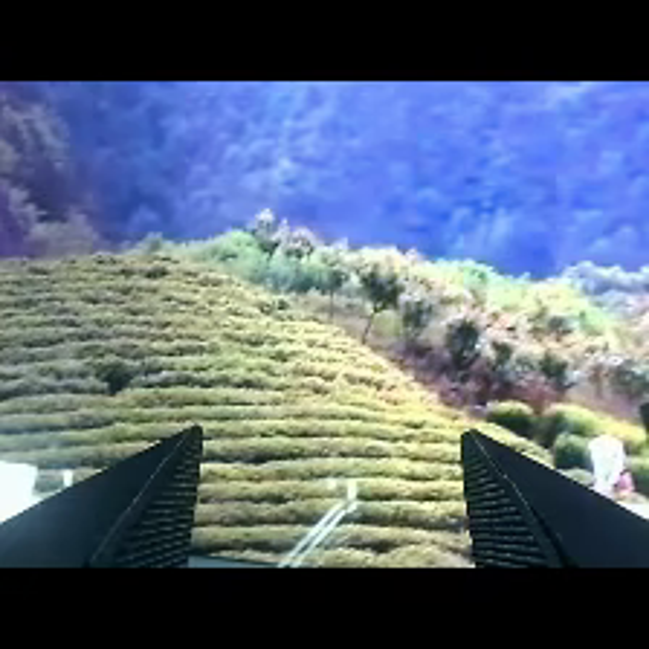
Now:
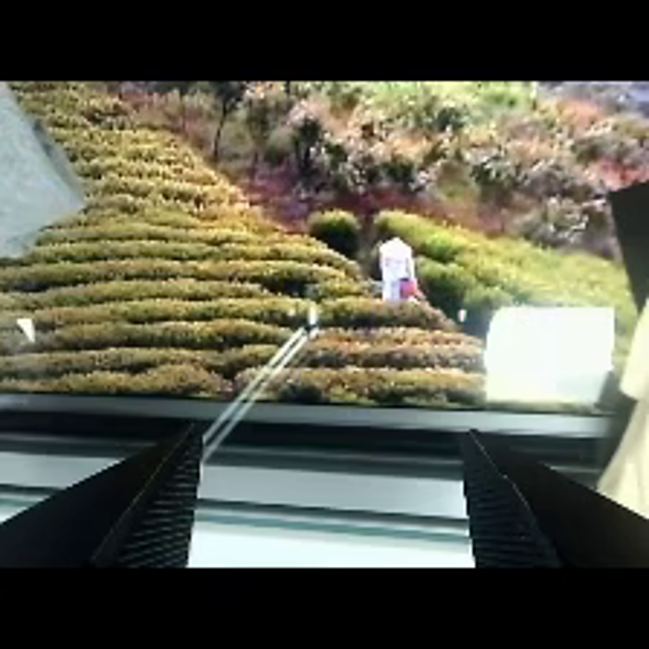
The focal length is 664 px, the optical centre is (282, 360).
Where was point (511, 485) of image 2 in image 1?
on the gripper
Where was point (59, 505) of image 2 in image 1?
on the gripper
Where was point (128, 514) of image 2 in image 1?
on the gripper
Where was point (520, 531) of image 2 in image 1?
on the gripper
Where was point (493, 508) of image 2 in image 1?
on the gripper
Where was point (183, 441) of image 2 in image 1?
on the gripper
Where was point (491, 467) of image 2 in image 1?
on the gripper
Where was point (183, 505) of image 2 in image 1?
on the gripper
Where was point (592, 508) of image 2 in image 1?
on the gripper
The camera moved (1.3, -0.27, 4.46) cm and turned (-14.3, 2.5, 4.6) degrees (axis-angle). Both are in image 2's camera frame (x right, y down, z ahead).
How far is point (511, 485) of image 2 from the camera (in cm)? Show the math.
Match in image 1: it moves with the camera, so can't triangulate
Depth ≈ 14.8 cm
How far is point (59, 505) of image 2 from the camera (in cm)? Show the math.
Match in image 1: it moves with the camera, so can't triangulate
Depth ≈ 12.3 cm
